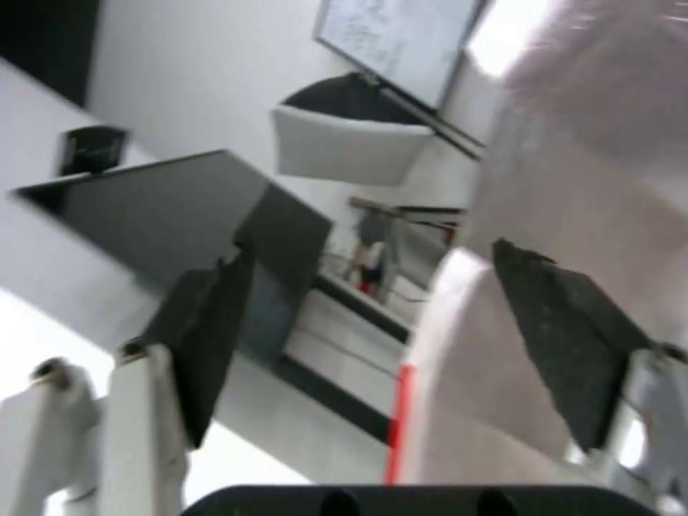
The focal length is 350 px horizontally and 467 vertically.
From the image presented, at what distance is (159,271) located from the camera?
77.9cm

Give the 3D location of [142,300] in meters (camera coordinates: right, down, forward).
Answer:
(-0.582, 0.090, 1.001)

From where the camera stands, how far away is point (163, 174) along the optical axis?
3.611 feet

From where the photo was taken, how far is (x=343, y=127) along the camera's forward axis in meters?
1.510

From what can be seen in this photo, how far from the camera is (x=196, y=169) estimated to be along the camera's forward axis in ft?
4.111

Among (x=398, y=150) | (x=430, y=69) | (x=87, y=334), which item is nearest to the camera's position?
(x=87, y=334)

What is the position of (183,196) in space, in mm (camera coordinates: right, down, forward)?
(-498, -144, 1070)

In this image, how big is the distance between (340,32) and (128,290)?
207.9cm

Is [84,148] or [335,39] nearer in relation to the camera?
[84,148]

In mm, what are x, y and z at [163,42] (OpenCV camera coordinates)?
(-1431, -1281, 2736)

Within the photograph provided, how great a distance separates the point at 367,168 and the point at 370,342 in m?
0.695

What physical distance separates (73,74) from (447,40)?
294.8 cm

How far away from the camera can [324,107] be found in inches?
62.38

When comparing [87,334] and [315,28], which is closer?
[87,334]

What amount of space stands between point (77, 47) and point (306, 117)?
8.143 feet

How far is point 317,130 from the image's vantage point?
1.555 m

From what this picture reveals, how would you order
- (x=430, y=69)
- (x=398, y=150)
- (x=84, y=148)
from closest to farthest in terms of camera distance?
1. (x=84, y=148)
2. (x=398, y=150)
3. (x=430, y=69)

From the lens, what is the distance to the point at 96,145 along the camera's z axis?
1204 mm

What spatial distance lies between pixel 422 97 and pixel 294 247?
1.643 m

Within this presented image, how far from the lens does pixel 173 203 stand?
1013mm

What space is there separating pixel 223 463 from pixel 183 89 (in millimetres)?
2631

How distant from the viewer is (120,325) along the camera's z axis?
2.973 feet

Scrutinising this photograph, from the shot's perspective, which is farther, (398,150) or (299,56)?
(299,56)
